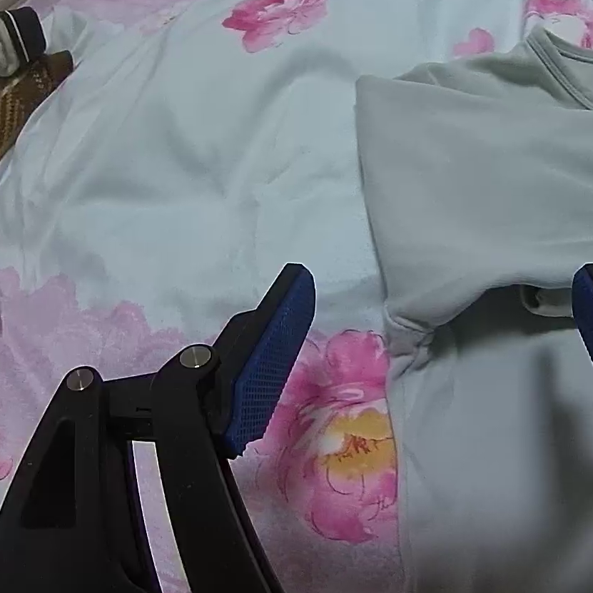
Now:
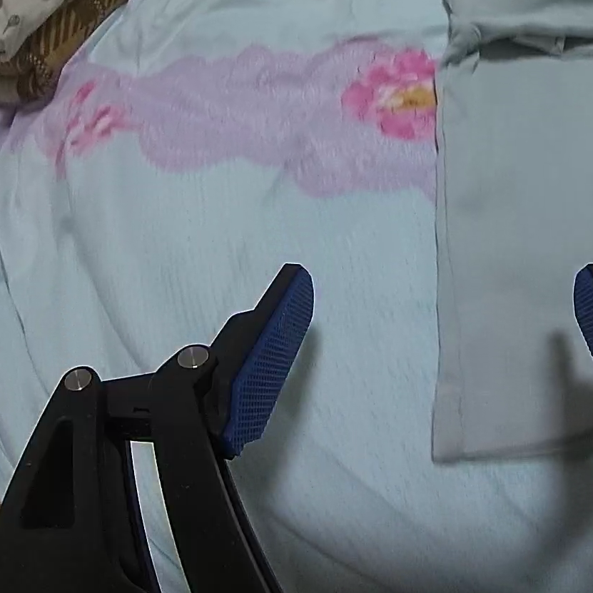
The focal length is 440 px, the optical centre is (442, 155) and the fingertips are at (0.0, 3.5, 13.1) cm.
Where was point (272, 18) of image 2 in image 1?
[155, 229]
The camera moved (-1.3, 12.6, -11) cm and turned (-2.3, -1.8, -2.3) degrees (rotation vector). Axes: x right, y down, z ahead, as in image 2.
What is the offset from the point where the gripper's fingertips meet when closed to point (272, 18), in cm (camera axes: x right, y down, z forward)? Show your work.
Match in image 1: (155, 229)
Lens distortion: too large to triangulate
Depth ≈ 29.1 cm
Right of the camera ≈ -12.3 cm
Down from the camera ≈ -9.9 cm
Offset = (right, down, depth) - fingertips = (-12.3, -9.9, 29.1) - (0.0, 3.5, 13.1) = (-12.3, -13.4, 16.0) cm
Between the fingers? no
